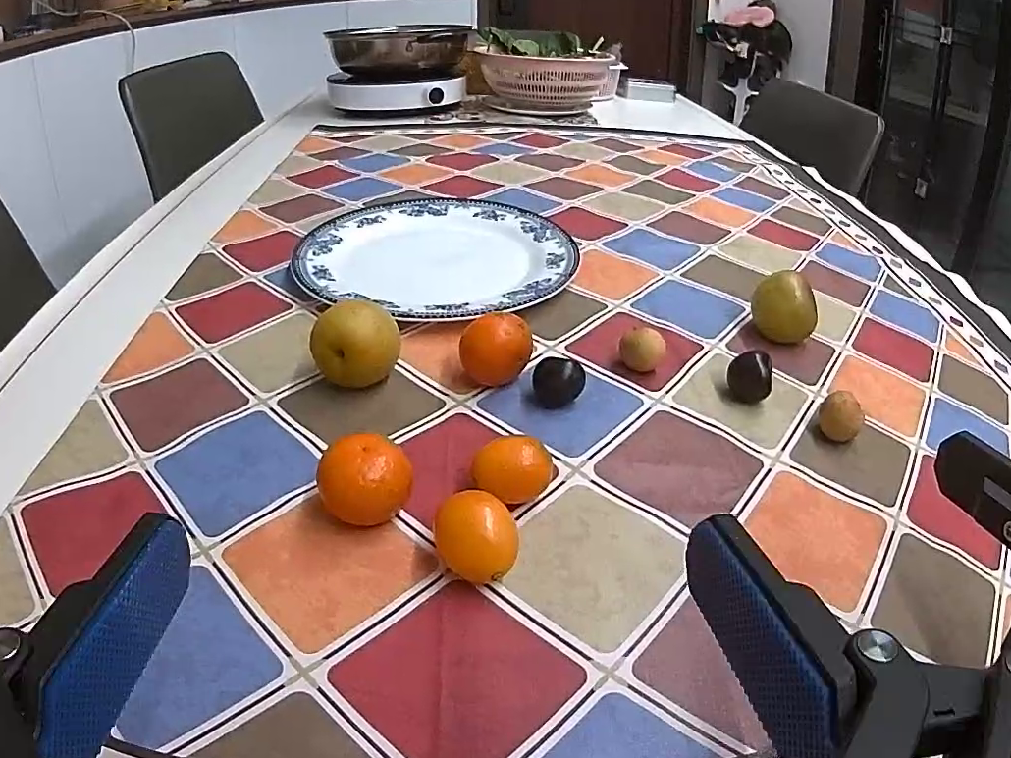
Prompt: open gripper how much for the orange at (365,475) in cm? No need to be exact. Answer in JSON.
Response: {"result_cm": 4}

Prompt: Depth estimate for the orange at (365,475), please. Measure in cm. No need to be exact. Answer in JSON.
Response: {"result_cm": 24}

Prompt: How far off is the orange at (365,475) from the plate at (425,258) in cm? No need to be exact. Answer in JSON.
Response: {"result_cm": 26}

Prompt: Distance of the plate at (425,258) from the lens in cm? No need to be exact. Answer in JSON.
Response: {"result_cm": 47}

